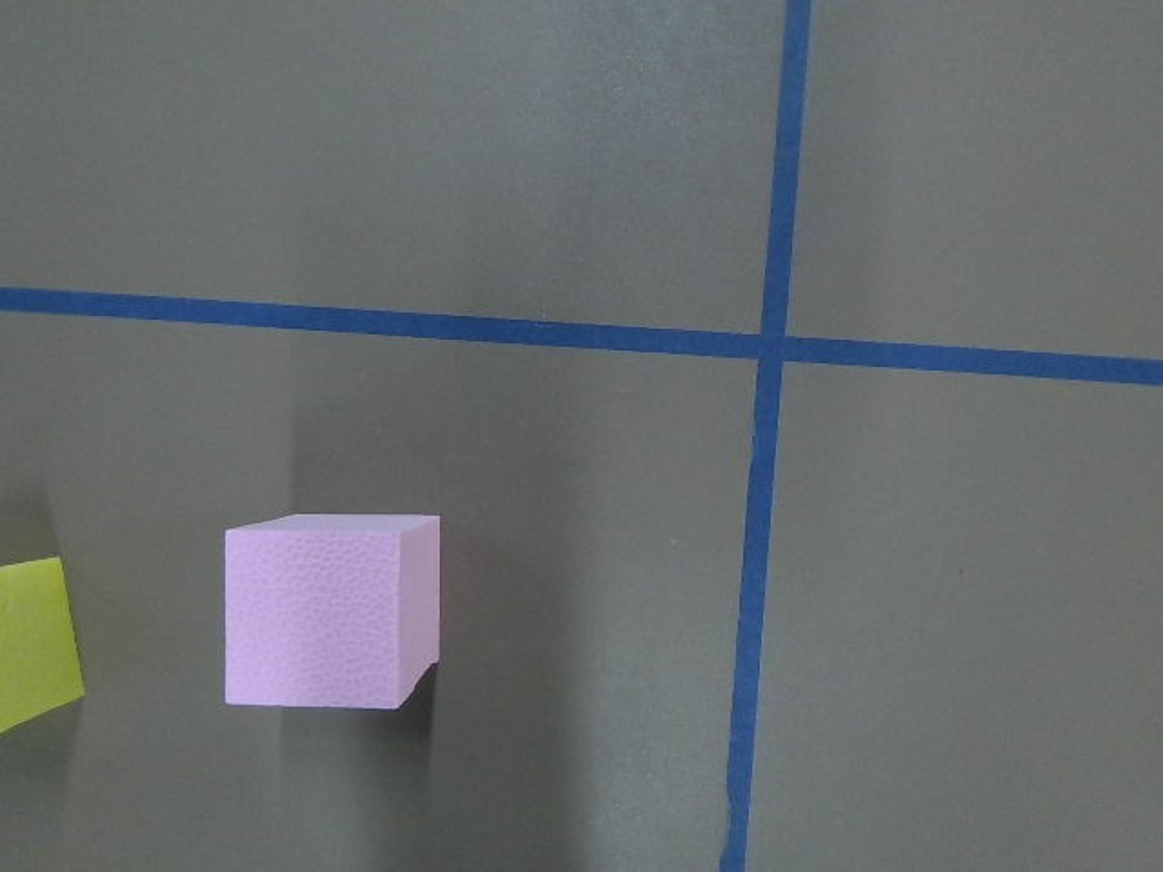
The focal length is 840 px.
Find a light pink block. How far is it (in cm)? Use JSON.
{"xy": [333, 594], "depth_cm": 28.3}
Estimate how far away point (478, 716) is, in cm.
34.7
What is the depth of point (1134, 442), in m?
0.333
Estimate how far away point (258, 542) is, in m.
0.285
